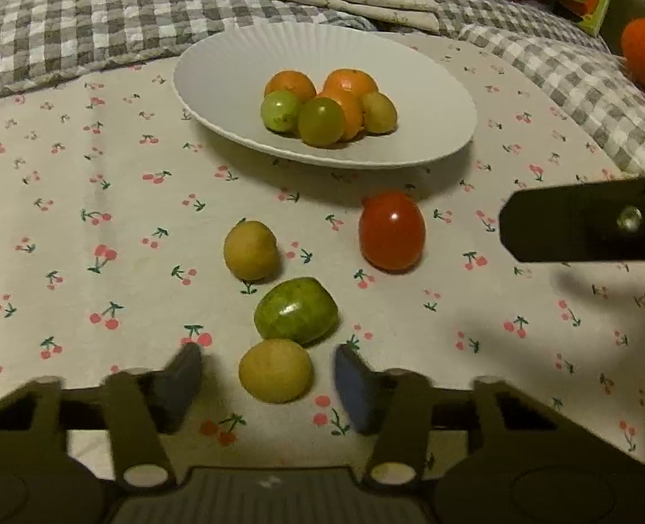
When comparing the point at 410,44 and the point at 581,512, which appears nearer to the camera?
the point at 581,512

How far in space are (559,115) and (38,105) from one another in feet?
1.50

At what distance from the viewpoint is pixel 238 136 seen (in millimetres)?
204

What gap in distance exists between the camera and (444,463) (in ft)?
0.49

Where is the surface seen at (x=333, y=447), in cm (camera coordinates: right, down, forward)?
(0.6, 7.2, 15.3)

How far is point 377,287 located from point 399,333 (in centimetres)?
2.7

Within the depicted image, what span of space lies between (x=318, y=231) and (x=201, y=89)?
127 mm

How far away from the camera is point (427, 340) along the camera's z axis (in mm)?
191

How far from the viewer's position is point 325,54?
0.33 meters

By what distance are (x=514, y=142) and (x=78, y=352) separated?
0.34 metres

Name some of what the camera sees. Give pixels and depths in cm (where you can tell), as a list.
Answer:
- red tomato (391, 229): 20.0 cm
- white ribbed plate (217, 61): 28.1 cm
- dark bar (613, 225)
- yellow fruit (249, 258): 18.8 cm
- grey checked blanket (21, 26): 27.0 cm
- green fruit (295, 310): 16.7 cm

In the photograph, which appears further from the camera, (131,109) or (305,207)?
(131,109)

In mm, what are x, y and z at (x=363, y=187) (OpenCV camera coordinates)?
(26, -46, 255)

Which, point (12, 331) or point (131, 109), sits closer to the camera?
point (12, 331)

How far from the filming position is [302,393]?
165 millimetres

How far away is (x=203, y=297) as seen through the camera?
0.19 metres

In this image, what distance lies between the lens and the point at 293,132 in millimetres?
245

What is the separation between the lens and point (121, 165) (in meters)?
0.24
